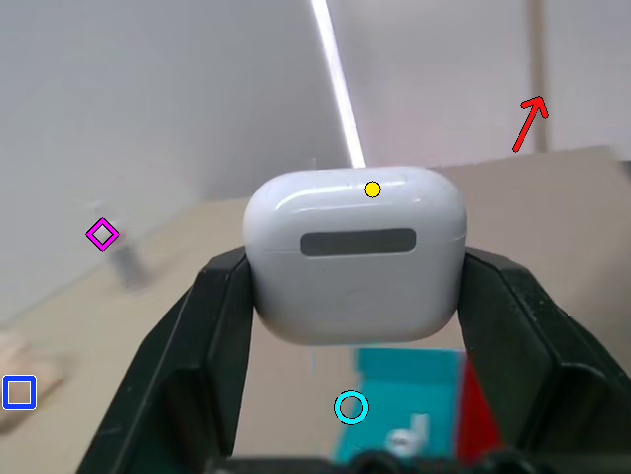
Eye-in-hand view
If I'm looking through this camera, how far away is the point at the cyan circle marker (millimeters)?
about 253mm
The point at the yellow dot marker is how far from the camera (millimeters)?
about 81mm
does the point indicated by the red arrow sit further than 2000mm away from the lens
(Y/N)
N
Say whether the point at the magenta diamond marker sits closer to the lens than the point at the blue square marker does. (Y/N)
N
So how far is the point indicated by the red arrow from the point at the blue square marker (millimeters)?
about 1087mm
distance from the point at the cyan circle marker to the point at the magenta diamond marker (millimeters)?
about 386mm
